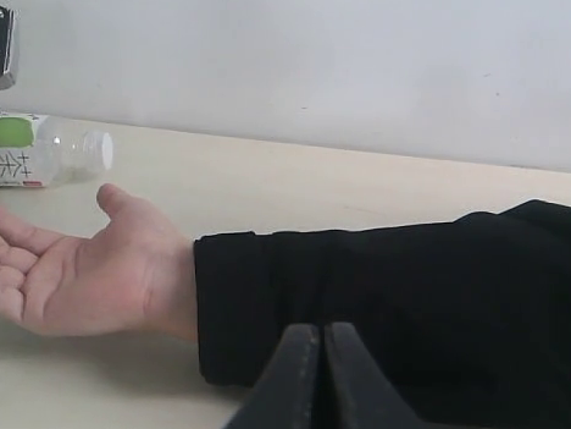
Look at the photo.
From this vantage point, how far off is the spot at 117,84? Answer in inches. That's 28.8 in.
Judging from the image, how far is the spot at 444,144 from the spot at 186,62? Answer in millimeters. The distance is about 315 mm.
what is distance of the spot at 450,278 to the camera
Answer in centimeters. It's 30.3 cm away.
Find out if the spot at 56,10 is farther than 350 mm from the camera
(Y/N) Y.
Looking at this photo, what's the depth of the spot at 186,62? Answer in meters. It's roughly 0.700 m from the lens.
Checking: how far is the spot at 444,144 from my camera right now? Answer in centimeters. Roughly 69.2 cm.
